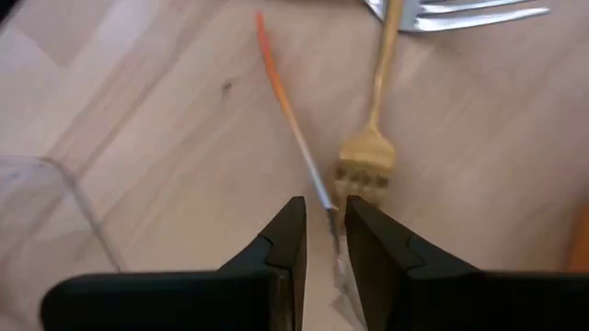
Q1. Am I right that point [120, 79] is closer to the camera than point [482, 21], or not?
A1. no

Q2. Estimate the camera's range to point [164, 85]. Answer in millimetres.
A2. I'd estimate 158 millimetres.

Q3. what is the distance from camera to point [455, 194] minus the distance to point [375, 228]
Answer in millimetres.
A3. Point [455, 194] is farther by 63 millimetres.

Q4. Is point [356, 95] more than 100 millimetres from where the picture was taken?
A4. yes

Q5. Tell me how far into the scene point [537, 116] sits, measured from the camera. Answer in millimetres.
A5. 136 millimetres.

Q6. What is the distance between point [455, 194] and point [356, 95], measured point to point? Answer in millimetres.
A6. Around 66 millimetres.

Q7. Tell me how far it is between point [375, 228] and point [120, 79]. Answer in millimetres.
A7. About 154 millimetres, straight-line.

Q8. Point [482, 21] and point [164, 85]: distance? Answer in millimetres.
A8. That's roughly 159 millimetres.

